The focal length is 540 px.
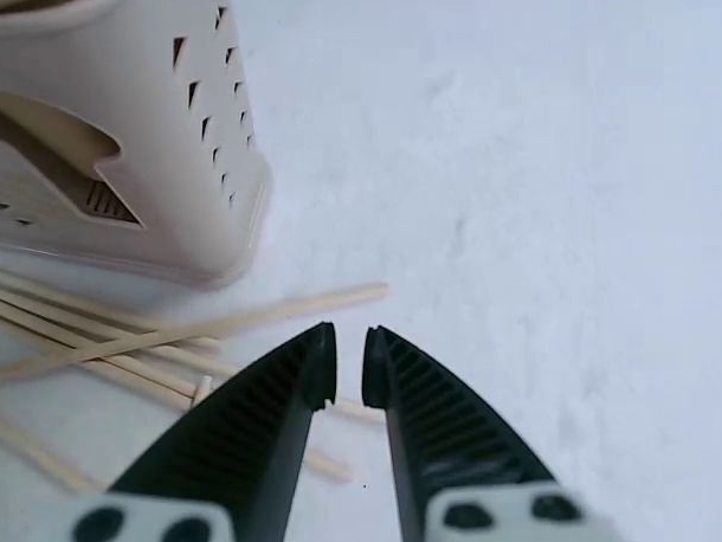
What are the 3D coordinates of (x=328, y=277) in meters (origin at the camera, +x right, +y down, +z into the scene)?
(-0.015, 0.003, 0.252)

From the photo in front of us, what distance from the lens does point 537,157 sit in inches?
11.04

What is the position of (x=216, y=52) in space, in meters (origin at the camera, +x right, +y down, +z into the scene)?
(-0.042, -0.064, 0.156)

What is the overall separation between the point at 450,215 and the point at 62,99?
18.6 cm

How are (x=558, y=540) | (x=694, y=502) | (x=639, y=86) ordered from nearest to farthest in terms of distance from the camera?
(x=558, y=540) → (x=694, y=502) → (x=639, y=86)

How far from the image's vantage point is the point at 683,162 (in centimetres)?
28.6

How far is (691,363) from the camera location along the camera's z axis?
0.248 metres

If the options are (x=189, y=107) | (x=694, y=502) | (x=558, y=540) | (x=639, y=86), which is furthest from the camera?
(x=639, y=86)

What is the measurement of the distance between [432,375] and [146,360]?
0.161 meters

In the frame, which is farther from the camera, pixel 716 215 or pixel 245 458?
pixel 716 215

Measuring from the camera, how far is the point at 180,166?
0.508ft

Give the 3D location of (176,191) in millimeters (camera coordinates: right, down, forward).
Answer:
(-57, -25, 165)

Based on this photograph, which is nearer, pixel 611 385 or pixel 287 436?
pixel 287 436

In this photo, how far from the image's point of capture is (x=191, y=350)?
236 millimetres

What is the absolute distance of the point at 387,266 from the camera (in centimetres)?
25.5

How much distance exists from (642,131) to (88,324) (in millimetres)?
293

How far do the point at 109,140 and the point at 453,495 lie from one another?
0.390 feet

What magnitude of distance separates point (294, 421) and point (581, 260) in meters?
0.200

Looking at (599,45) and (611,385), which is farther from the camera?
(599,45)

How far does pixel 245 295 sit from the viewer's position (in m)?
0.246

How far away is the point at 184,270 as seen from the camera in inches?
9.21

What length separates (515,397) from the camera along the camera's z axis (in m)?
0.238

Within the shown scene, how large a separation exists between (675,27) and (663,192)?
0.115m
